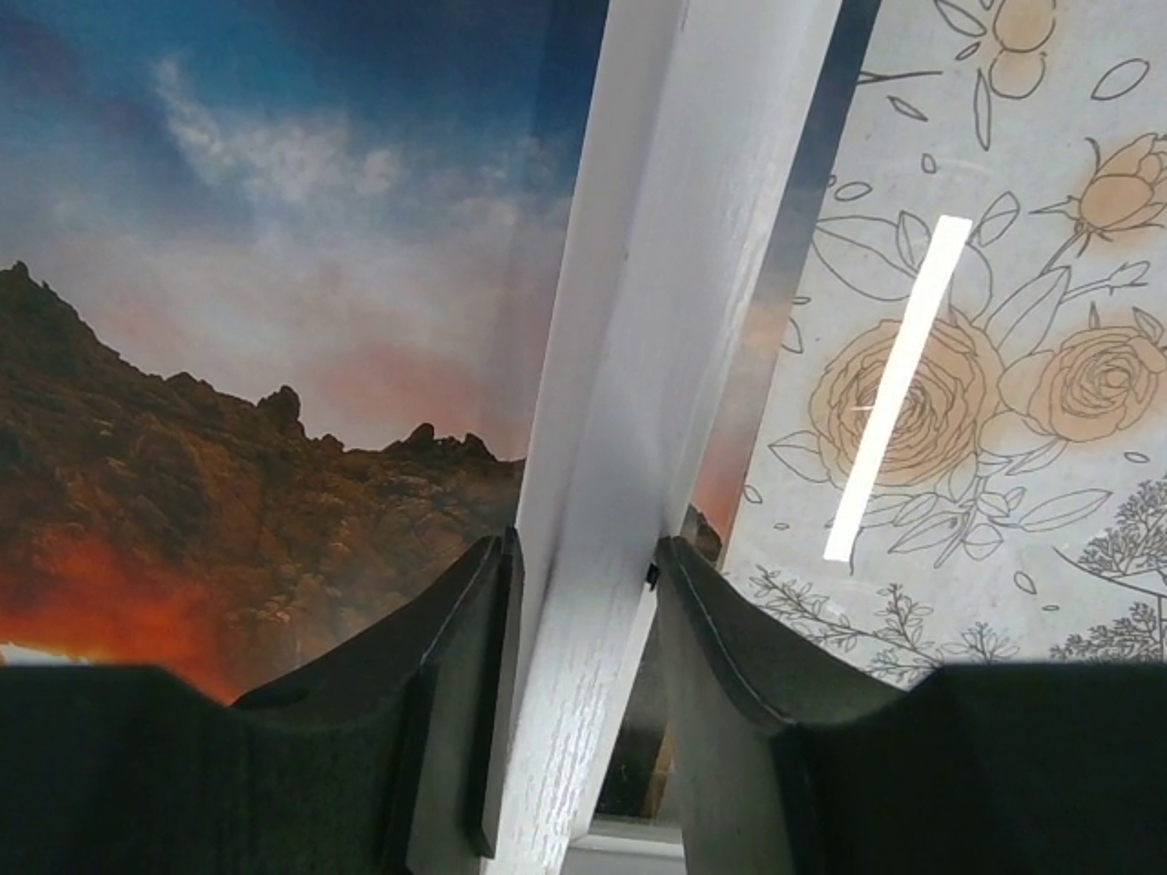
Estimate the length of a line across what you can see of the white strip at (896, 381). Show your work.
Physical size ≈ 7.7 cm
Edges: (831, 560), (956, 218)
Size in pixels = √((956 − 831)² + (560 − 218)²) = 364 px
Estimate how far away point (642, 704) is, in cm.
19.7
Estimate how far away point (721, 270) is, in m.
0.119
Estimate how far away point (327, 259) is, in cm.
14.3
